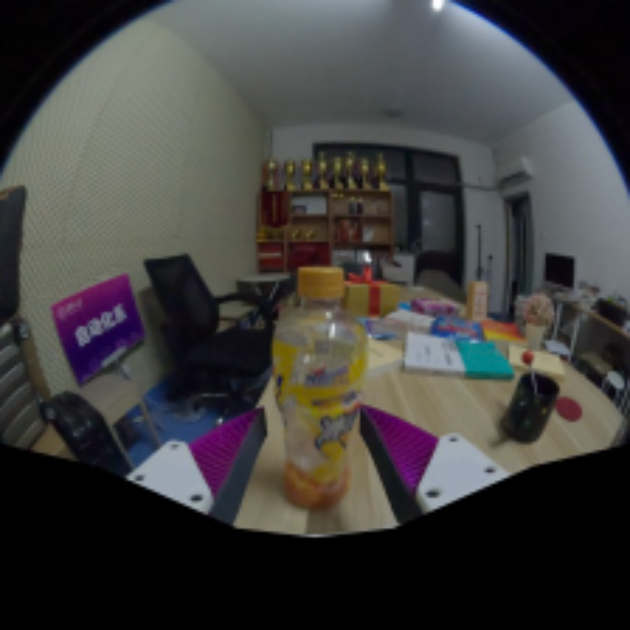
Which is nearer in depth, the spot at pixel (499, 268) or the spot at pixel (347, 426)?
The spot at pixel (347, 426).
Work out how far the spot at pixel (471, 158) is from the camera's viewpoint.
9.1 feet.
Which is at less depth: the spot at pixel (428, 260) or the spot at pixel (344, 521)?
The spot at pixel (344, 521).
